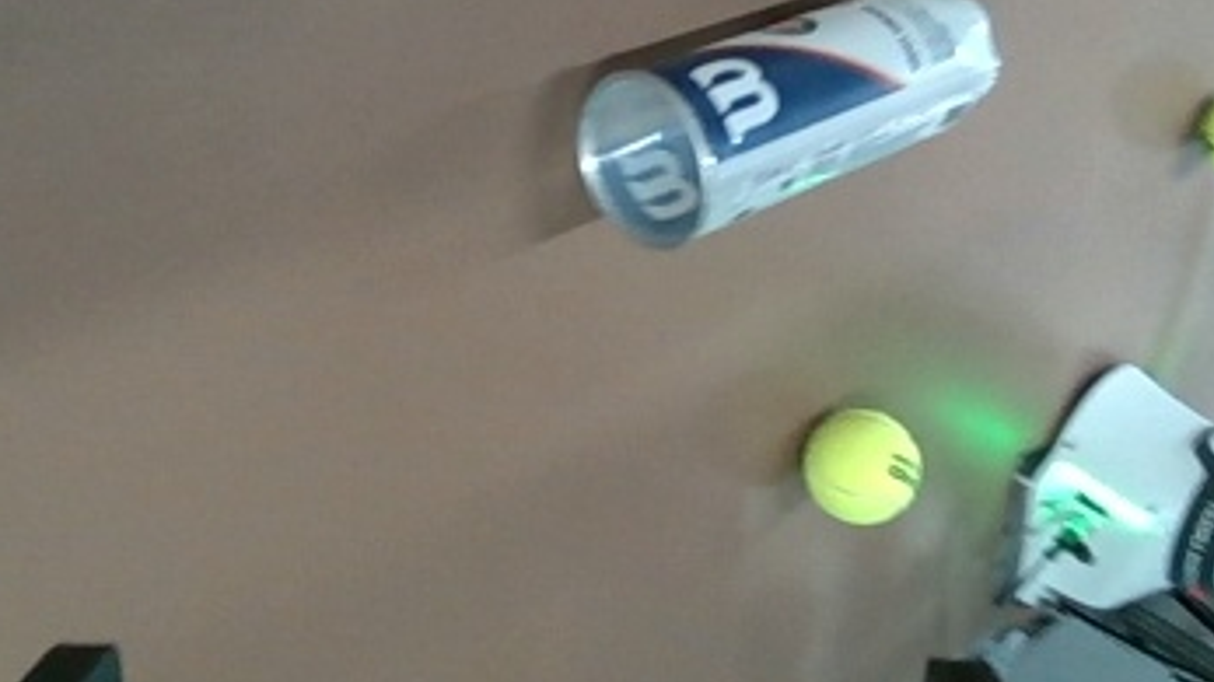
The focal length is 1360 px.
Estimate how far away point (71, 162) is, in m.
0.426
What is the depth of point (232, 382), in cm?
50.2
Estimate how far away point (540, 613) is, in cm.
69.1
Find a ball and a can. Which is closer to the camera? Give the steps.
Ball: pixel (858, 459), depth ≈ 77.9 cm
Can: pixel (704, 138), depth ≈ 52.4 cm
Compare the depths: 52.4 < 77.9
Answer: can
